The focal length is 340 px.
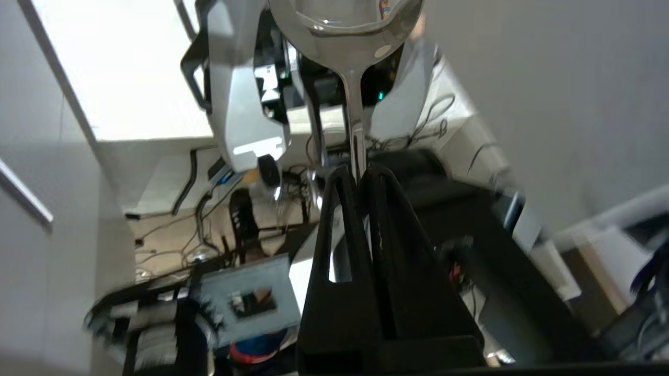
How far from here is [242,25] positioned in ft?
1.874

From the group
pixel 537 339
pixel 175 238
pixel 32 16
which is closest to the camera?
pixel 537 339

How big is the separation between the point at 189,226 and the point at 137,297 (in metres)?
1.329

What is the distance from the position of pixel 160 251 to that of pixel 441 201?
5.607 feet

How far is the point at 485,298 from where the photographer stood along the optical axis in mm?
357

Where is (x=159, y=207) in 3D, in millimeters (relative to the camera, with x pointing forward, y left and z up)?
(1398, 726, -47)

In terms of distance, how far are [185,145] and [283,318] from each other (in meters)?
0.872

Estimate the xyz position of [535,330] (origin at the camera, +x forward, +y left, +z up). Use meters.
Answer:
(0.304, -0.185, -0.123)

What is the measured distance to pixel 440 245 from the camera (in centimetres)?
37.0

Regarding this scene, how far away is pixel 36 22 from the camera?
2.264 feet

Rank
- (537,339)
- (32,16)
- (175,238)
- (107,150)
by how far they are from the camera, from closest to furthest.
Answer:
(537,339)
(32,16)
(107,150)
(175,238)

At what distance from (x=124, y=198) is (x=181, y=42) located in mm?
736

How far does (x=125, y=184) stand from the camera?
121.1cm

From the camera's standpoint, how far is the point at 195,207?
4.835 ft

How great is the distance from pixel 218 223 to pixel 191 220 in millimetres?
139

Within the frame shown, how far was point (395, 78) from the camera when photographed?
78.9 cm

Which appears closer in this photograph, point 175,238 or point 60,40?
point 60,40

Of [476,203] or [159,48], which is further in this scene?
[159,48]

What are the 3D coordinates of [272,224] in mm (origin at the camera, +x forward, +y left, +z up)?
(1602, 292, -137)

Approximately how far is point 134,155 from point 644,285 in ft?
4.212

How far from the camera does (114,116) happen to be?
94.1cm

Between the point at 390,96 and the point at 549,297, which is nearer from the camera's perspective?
the point at 549,297

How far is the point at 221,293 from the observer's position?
384 mm
